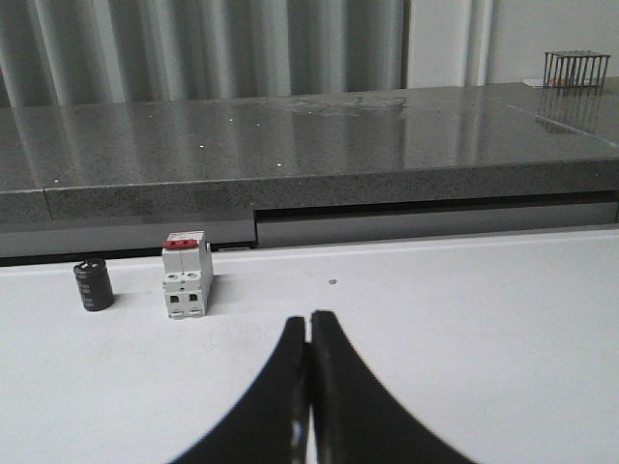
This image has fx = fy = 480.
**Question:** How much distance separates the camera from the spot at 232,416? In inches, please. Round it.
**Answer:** Somewhere near 3 in.

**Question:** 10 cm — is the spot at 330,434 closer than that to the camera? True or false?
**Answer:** true

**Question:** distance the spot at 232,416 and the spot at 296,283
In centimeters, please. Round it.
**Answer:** 44 cm

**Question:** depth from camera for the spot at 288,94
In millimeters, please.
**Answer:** It's about 1083 mm away.

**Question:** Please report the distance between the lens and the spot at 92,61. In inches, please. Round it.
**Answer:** It's about 41 in away.

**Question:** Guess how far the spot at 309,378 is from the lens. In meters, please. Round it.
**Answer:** It's about 0.09 m away.

